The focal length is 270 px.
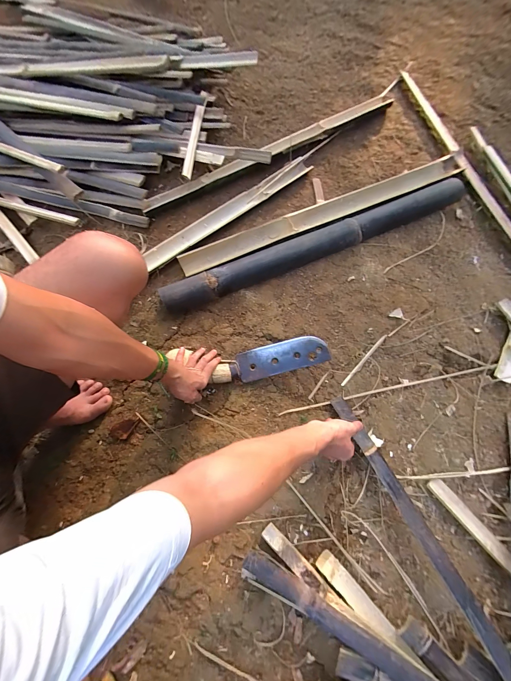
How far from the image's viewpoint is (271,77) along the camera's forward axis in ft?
3.104

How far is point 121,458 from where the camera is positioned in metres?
0.607

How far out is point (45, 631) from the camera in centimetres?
14.5

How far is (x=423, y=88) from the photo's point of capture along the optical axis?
926 mm

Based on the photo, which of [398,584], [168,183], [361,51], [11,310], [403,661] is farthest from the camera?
[361,51]

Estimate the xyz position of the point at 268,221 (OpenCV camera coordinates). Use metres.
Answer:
(0.036, -0.330, 0.755)

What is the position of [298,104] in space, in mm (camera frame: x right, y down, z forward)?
(143, -786, 904)

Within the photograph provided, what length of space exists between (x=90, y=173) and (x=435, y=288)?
1008mm

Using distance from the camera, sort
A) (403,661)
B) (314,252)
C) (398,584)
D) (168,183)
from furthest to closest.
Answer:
(168,183)
(314,252)
(398,584)
(403,661)

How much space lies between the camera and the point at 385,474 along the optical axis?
554 millimetres

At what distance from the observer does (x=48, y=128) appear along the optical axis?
813 mm

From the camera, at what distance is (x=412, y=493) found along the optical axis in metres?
0.582

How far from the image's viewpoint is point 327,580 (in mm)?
508

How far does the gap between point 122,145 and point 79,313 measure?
2.339 feet

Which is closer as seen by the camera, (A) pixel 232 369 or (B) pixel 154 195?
(A) pixel 232 369

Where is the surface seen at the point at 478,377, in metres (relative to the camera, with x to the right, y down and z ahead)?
(0.537, 0.090, 0.655)

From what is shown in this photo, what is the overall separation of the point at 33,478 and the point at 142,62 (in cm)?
112.8

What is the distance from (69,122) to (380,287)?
102.3 cm

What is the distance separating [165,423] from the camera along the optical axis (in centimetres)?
61.7

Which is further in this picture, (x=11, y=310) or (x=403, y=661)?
(x=403, y=661)

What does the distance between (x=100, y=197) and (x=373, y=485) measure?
1010mm

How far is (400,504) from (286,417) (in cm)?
27.3

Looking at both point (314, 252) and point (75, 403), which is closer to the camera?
point (75, 403)
